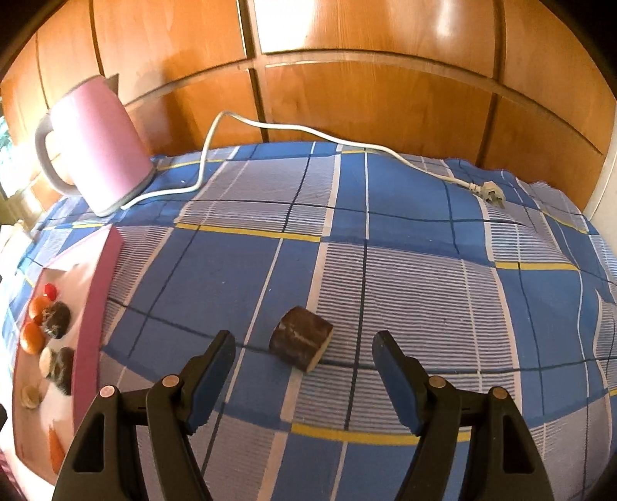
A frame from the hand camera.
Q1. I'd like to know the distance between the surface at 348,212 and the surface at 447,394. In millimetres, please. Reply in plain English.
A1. A string stretched from the surface at 348,212 to the surface at 447,394 would measure 204 mm.

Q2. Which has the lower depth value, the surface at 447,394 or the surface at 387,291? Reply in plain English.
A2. Between the surface at 447,394 and the surface at 387,291, the one that comes first in depth is the surface at 447,394.

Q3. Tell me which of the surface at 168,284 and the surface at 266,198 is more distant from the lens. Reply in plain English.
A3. Between the surface at 168,284 and the surface at 266,198, the more distant from the lens is the surface at 266,198.

